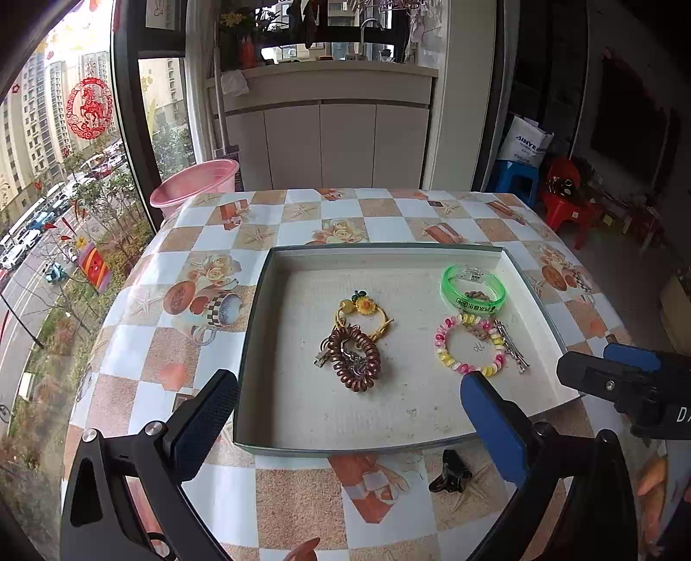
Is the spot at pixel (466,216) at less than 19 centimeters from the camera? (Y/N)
N
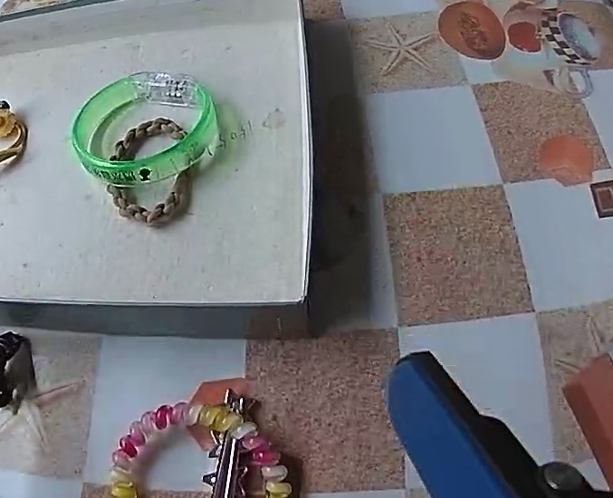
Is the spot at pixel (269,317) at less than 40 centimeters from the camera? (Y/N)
Y
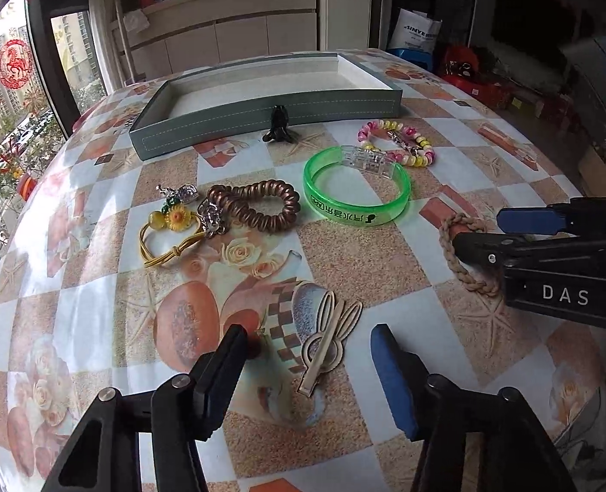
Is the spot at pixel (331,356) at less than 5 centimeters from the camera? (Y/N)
N
